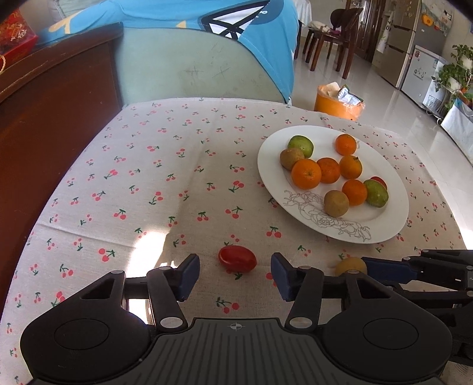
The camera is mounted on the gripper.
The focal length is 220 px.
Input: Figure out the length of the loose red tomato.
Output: about 3.1 cm
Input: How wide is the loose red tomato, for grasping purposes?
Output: about 2.2 cm
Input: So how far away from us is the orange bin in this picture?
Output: about 66.3 cm
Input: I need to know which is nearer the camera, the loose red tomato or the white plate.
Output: the loose red tomato
